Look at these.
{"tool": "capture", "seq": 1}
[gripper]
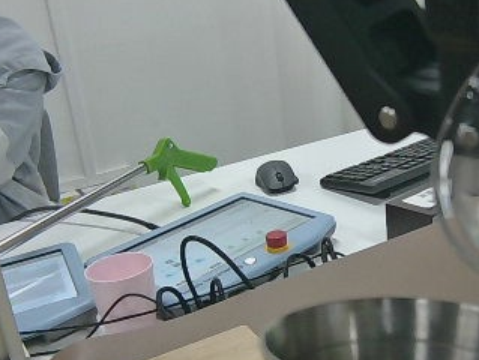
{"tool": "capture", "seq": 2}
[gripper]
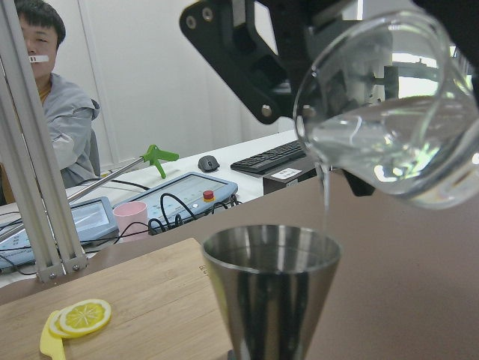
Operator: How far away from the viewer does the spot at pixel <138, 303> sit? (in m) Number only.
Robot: 0.44
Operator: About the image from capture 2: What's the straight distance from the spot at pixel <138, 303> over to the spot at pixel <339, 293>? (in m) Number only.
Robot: 0.26
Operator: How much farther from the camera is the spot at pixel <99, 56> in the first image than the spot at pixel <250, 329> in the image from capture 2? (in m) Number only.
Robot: 2.44
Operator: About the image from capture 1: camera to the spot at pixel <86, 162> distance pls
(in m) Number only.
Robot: 2.61
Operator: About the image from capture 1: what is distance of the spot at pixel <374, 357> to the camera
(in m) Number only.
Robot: 0.13
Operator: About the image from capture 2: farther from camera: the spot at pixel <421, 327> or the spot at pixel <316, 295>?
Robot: spot at pixel <421, 327>
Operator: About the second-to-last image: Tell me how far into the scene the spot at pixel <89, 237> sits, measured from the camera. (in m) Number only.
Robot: 1.11
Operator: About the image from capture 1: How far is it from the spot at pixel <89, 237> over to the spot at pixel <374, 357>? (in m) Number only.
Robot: 1.01
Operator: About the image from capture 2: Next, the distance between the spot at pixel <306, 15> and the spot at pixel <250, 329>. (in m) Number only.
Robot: 0.11
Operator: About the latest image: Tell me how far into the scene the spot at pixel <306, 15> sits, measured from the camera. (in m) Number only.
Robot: 0.13
